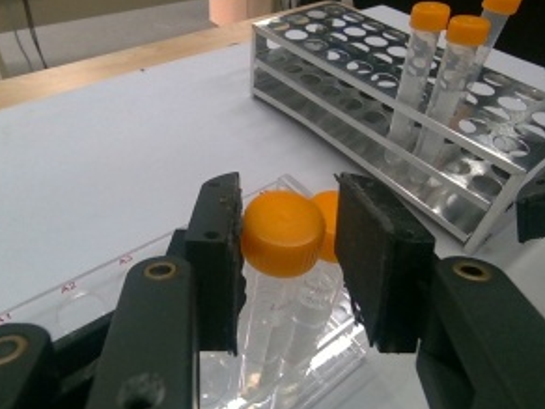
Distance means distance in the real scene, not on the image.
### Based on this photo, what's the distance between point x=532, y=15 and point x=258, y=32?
38.4 inches

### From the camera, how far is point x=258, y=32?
13.8 inches

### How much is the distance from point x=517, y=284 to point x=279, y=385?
7.1 inches

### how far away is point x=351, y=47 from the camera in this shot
12.8 inches

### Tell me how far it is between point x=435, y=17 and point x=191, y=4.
102.9 inches

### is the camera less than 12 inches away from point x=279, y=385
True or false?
true

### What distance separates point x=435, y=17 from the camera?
9.3 inches

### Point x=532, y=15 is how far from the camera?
39.9 inches

